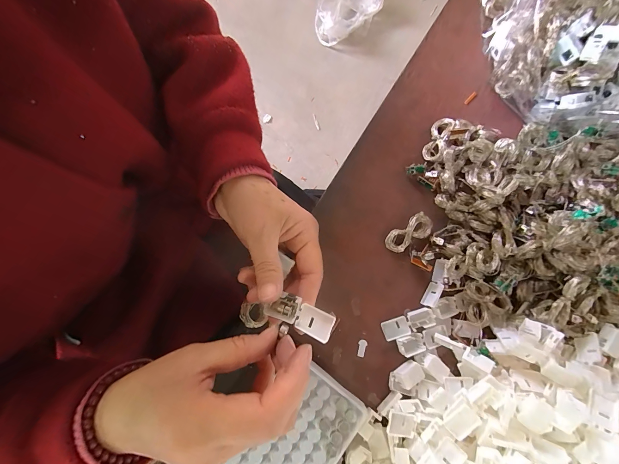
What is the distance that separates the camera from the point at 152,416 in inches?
5.89

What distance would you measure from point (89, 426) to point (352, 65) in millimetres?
1372

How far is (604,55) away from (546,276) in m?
0.23

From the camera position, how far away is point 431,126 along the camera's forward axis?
34.9 cm

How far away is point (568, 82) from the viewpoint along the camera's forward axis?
297mm

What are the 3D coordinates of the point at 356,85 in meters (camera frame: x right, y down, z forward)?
(0.198, -0.621, 1.204)

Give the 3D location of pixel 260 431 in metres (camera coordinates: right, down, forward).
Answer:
(-0.024, 0.097, 0.139)

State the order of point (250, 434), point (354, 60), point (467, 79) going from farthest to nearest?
point (354, 60) → point (467, 79) → point (250, 434)

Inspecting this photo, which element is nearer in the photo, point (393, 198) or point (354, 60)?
point (393, 198)

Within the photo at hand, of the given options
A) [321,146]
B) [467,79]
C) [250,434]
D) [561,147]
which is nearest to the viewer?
[250,434]

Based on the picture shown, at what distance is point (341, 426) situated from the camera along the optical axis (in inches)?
10.72

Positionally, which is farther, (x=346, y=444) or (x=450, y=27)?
(x=450, y=27)

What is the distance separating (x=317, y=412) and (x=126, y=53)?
34.7 centimetres

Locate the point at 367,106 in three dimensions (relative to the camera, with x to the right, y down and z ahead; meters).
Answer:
(0.242, -0.524, 1.180)

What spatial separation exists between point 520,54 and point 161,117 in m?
0.40

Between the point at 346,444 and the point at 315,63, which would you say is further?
the point at 315,63

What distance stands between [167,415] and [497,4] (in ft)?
1.84

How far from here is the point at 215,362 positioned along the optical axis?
17.7 centimetres

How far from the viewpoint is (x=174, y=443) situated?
0.14m

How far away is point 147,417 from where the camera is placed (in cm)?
15.1

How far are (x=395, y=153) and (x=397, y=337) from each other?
209 mm

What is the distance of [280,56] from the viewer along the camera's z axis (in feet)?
3.80

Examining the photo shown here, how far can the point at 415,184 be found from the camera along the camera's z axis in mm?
336
